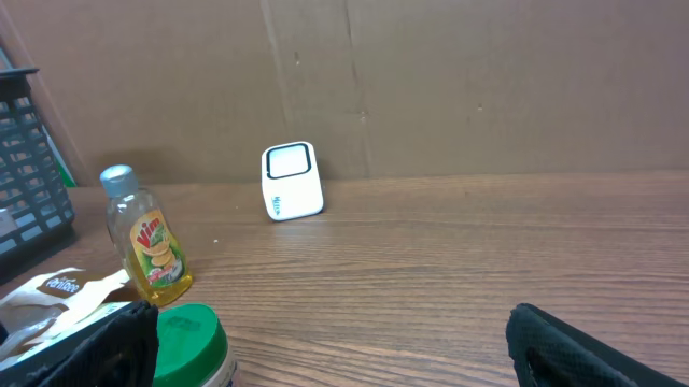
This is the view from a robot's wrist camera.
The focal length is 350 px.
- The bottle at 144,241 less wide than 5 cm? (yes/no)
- no
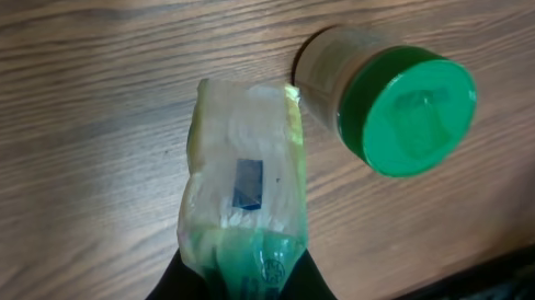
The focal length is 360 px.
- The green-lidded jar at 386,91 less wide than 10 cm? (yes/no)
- yes
